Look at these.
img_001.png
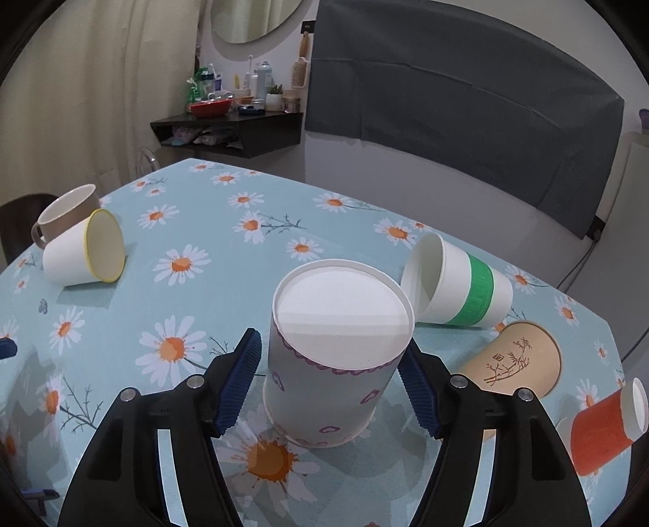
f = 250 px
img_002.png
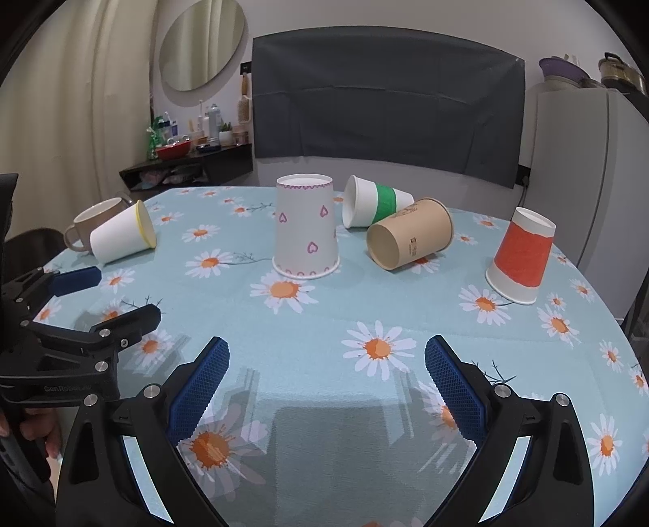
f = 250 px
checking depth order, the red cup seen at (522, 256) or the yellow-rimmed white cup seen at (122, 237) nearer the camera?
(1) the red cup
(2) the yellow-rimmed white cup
(1)
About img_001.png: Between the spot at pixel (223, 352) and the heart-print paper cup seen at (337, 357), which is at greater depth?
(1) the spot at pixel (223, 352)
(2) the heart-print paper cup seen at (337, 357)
(1)
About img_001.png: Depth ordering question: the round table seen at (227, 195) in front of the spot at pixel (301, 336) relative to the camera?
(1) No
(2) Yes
(1)
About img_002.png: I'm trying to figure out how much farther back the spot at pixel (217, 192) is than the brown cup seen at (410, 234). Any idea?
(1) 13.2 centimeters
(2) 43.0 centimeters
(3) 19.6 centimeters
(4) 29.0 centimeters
(4)
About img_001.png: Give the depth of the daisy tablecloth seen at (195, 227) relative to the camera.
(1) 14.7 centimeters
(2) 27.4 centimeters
(2)
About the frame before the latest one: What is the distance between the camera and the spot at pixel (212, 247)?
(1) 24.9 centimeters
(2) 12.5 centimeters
(1)
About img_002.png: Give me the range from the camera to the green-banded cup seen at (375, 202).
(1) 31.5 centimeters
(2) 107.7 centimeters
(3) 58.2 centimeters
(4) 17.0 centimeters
(1)
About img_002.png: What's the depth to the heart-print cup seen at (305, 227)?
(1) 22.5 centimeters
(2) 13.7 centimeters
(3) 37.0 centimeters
(1)
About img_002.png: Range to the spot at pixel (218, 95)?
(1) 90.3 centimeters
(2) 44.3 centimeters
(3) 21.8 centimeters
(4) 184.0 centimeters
(1)
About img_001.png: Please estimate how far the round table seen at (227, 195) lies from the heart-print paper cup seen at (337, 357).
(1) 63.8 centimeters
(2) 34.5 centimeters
(2)
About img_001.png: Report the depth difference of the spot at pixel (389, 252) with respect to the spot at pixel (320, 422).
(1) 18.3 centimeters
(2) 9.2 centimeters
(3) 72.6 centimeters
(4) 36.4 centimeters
(1)
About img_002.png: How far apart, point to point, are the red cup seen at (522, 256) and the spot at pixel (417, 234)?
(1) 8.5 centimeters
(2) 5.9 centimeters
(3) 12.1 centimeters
(3)
